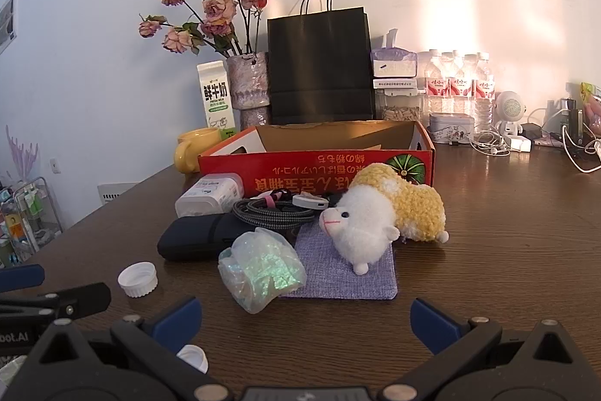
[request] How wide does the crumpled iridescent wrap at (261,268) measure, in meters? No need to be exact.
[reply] approximately 0.06 meters
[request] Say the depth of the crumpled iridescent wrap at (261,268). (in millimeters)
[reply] approximately 222 millimeters
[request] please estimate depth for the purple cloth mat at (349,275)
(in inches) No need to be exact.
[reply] approximately 11 inches
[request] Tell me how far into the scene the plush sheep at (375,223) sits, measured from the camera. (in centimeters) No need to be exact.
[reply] approximately 26 centimeters
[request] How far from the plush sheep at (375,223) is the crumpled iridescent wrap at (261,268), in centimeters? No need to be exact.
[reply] approximately 10 centimeters
